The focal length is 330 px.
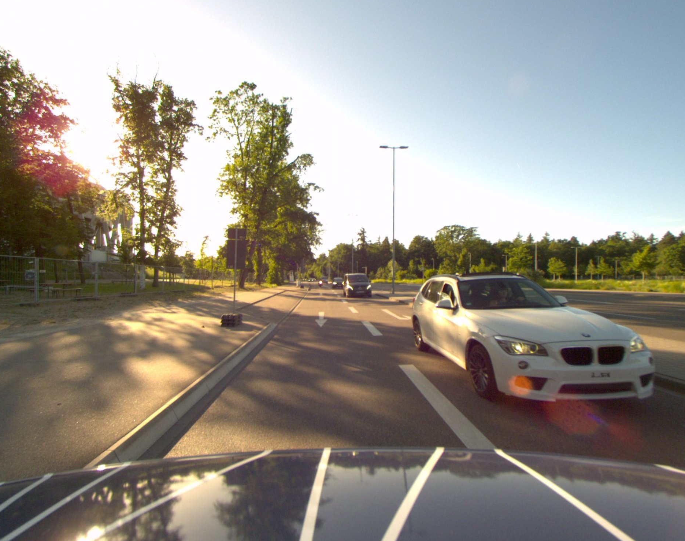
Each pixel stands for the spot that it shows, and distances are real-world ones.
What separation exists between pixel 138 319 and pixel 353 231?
47.7 meters

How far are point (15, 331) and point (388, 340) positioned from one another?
9.95 meters

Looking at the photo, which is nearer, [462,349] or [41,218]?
[462,349]

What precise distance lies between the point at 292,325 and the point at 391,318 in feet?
12.7

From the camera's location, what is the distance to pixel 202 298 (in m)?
21.2

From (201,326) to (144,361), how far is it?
4.42 m

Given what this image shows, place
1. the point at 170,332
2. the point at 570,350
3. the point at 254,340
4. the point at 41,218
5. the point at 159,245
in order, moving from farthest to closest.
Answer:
the point at 159,245 > the point at 41,218 > the point at 170,332 > the point at 254,340 > the point at 570,350

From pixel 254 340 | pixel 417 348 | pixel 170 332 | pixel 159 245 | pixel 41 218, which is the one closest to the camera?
pixel 417 348

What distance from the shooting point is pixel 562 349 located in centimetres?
405

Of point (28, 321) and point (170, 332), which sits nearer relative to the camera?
point (170, 332)

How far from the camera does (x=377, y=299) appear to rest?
2373cm

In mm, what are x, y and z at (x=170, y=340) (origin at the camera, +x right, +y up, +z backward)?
(-4277, -1729, -8049)

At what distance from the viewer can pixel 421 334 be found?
21.3ft

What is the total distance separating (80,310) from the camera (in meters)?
12.9

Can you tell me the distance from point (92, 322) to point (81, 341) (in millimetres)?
3456

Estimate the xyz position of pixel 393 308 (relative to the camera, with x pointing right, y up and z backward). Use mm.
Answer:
(2625, -1942, -17073)

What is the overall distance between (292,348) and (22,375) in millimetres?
4890

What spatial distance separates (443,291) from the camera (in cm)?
601

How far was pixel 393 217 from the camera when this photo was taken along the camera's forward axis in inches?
1095

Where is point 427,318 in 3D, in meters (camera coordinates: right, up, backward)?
(1.53, -0.88, -6.05)

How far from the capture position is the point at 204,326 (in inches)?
408

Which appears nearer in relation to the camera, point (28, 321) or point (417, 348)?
point (417, 348)

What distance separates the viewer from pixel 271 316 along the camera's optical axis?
14743mm
